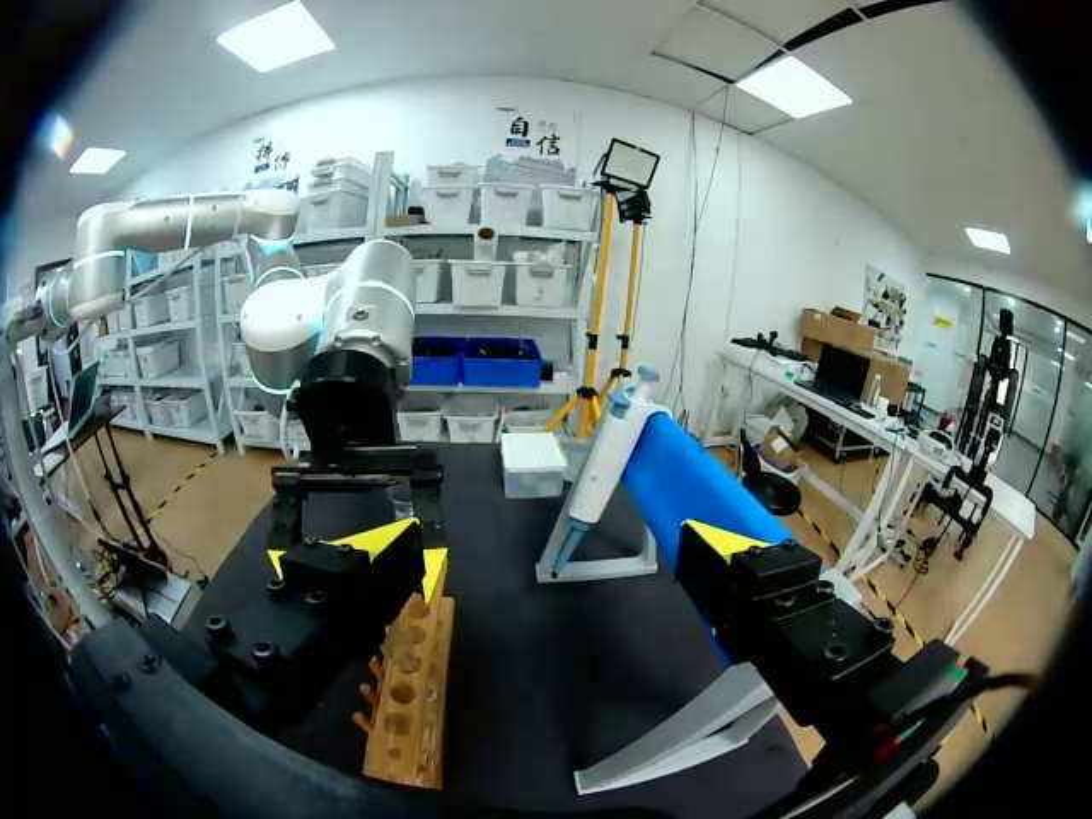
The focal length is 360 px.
**To grasp the small white box at (533, 456), what opening width is needed?
[A] 10 cm
[B] 5 cm**
[A] 10 cm

**What is the distance between the camera and the small white box at (533, 456)?
[A] 62 cm
[B] 41 cm**
[A] 62 cm

